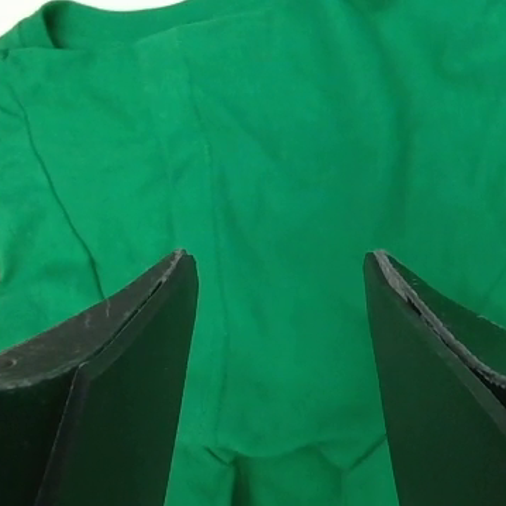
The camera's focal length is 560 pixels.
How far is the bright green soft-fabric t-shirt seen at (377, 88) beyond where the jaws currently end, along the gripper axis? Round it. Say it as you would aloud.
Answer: nine centimetres
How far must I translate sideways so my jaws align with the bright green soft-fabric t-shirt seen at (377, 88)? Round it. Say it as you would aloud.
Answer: four centimetres right
